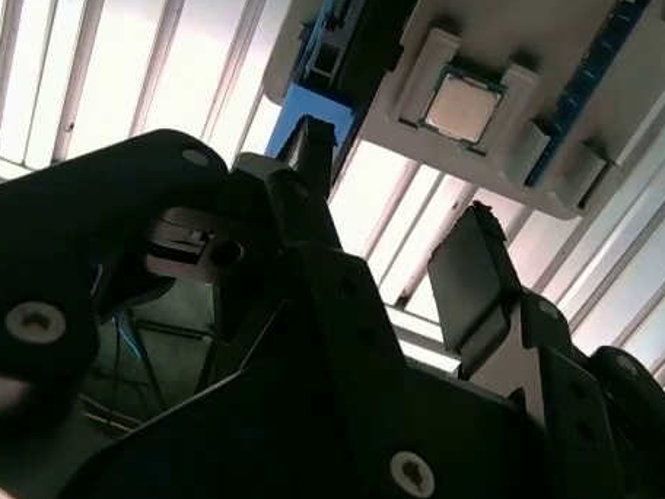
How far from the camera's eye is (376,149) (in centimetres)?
34.7

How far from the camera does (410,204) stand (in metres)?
0.366

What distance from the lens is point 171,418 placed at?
0.067 m

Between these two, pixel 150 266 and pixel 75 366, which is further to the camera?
pixel 150 266

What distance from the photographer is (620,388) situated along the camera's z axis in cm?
10.9

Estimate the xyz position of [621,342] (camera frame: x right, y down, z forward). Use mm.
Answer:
(211, 68, 415)

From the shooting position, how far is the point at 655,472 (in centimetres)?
9.8

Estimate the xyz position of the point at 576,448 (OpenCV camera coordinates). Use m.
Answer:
(0.034, 0.028, 0.080)

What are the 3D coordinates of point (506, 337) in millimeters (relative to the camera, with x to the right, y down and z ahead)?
(35, 18, 115)

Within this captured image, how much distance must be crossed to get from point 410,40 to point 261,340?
0.824 ft

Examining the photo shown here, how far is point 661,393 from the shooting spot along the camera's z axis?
10.9 centimetres

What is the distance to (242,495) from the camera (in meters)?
0.063

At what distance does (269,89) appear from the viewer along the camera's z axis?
32.5 cm

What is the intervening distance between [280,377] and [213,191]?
39 mm

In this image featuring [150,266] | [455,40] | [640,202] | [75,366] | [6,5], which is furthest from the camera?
[640,202]

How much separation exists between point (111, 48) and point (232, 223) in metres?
0.270

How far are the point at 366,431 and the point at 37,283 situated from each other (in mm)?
43

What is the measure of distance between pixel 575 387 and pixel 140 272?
0.074 meters

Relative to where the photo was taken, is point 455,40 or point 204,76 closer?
point 455,40

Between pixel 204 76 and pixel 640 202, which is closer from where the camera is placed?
pixel 204 76

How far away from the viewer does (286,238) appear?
0.098 metres

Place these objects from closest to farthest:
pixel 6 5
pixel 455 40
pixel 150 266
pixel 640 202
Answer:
pixel 150 266, pixel 455 40, pixel 6 5, pixel 640 202

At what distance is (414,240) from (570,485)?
0.309 metres
